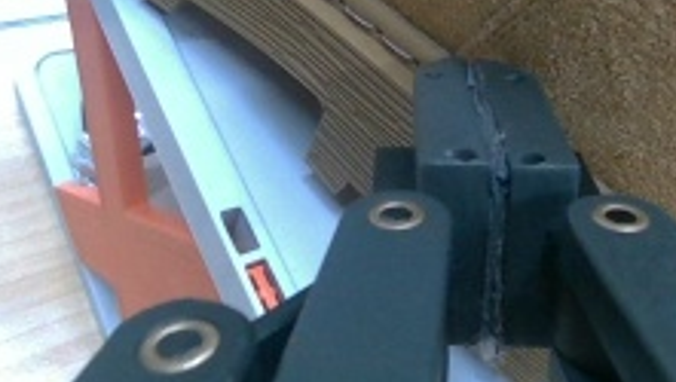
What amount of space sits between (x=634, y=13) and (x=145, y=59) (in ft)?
0.329

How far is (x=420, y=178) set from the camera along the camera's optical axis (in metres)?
0.084

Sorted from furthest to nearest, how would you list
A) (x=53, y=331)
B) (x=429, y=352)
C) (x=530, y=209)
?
(x=53, y=331), (x=530, y=209), (x=429, y=352)

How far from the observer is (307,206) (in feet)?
0.431

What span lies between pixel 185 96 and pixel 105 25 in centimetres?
3.2

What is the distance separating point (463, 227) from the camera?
0.085 meters

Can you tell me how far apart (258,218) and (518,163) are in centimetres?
6.7

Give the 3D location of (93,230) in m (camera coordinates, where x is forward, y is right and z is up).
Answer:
(0.249, -0.085, -0.013)

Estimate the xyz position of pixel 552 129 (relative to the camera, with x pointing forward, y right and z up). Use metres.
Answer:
(0.087, 0.029, 0.008)

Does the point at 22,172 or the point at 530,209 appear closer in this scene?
the point at 530,209

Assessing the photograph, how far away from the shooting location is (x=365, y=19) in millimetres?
126

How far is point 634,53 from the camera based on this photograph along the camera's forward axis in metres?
0.103

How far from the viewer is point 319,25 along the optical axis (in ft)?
0.418

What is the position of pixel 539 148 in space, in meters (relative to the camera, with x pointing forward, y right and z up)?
(0.083, 0.026, 0.005)

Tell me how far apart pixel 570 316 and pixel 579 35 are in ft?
0.170

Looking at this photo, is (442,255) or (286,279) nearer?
(442,255)

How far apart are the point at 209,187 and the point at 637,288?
9.0 cm

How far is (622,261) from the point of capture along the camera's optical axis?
0.068 m

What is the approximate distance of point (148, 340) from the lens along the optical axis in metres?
0.066

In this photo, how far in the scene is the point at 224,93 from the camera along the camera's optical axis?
0.149 metres

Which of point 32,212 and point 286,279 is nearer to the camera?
point 286,279

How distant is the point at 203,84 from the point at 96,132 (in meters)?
0.066

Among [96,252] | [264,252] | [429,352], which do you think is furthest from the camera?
[96,252]
